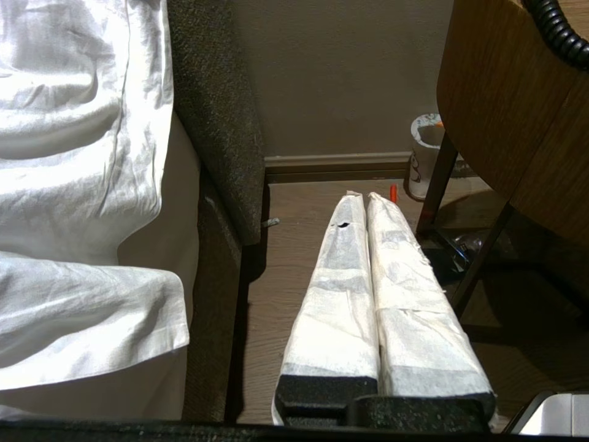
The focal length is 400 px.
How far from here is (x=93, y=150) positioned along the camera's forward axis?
27.5 centimetres

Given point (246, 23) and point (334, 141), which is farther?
point (334, 141)

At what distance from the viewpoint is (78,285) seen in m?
0.22

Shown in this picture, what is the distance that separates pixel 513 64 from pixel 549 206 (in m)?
0.12

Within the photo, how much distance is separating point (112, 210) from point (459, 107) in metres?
0.32

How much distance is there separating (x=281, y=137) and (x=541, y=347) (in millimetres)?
677

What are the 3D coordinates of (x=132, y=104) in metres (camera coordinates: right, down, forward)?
(-0.125, -0.090, 0.320)

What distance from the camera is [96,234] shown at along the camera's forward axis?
262mm

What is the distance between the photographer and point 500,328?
742mm

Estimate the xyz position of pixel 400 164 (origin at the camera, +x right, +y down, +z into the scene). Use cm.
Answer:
(25.2, -13.2, 92.8)

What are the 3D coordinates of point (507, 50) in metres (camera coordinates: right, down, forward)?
(0.162, -0.131, 0.292)

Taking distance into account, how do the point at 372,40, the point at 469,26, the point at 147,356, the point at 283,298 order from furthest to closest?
the point at 283,298, the point at 372,40, the point at 469,26, the point at 147,356

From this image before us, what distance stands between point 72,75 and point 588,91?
1.136 ft

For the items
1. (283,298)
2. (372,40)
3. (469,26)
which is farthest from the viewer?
(283,298)

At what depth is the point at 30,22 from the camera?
0.27 m

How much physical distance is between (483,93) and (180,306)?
300mm

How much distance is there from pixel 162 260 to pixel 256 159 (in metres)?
0.39

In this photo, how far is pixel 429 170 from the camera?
82.8 cm

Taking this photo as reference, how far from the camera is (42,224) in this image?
227 millimetres

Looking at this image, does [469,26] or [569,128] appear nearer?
[569,128]

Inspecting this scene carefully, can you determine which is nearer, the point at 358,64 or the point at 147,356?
the point at 147,356

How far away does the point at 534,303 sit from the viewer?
0.77 meters

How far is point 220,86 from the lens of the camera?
1.709 feet
